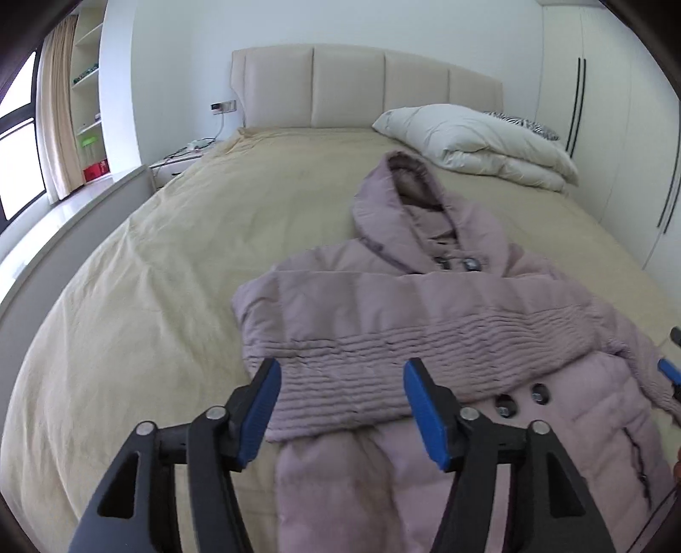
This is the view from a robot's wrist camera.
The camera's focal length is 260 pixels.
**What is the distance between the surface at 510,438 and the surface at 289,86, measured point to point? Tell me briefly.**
I'd say 1.690 m.

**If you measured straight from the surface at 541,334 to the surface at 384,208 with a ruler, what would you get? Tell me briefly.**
Around 0.270 m.

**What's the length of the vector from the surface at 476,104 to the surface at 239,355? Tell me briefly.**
About 1.916 m apart.

